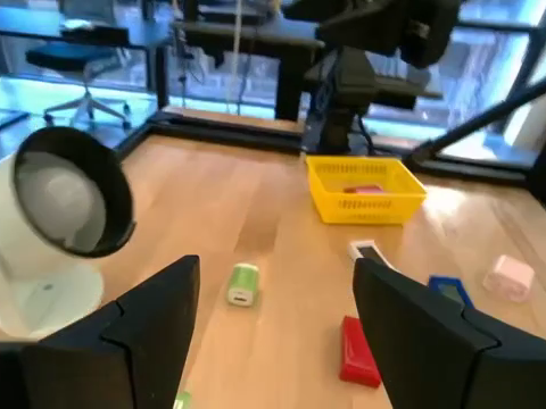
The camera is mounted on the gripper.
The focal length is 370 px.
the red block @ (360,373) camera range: 31.6 centimetres
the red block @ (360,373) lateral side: Right
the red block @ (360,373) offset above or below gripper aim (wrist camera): Down 18.7 centimetres
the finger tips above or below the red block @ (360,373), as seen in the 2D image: Above
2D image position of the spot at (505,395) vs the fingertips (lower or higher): Lower
